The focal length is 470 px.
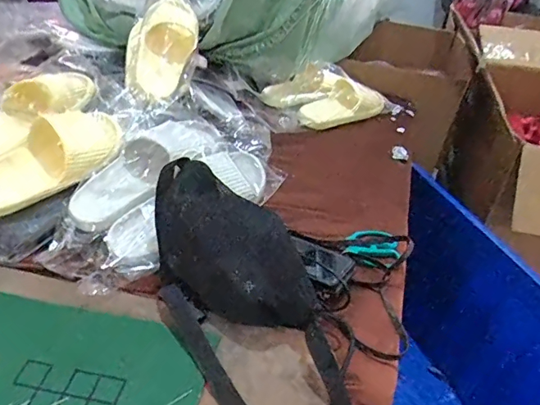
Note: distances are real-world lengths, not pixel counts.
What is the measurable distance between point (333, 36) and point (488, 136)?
44.3 centimetres

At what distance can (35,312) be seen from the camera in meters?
0.563

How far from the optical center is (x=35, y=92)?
73.8 cm

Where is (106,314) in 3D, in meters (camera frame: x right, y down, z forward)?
(-0.200, 0.137, 0.567)

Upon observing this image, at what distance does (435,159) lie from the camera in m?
1.382

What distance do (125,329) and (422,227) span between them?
68.2 centimetres

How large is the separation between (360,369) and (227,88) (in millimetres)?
740

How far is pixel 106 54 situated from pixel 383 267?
2.585 ft

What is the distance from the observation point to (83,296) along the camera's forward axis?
0.585 metres

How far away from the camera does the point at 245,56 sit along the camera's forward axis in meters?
1.085

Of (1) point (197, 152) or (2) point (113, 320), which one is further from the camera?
(1) point (197, 152)

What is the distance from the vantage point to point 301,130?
1.037 meters

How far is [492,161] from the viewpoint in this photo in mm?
1209

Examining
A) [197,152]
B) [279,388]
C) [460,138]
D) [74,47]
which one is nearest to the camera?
[279,388]

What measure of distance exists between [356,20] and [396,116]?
0.258m

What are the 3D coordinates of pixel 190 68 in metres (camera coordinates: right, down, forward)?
(-0.150, -0.252, 0.886)

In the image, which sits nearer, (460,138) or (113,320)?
(113,320)

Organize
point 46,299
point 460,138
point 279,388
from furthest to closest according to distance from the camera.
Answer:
point 460,138, point 46,299, point 279,388

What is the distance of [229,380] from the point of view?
51.1 centimetres

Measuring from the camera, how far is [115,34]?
1123 millimetres

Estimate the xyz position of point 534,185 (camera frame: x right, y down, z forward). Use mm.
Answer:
(690, -43, 1229)

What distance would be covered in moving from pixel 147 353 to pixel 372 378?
263 mm
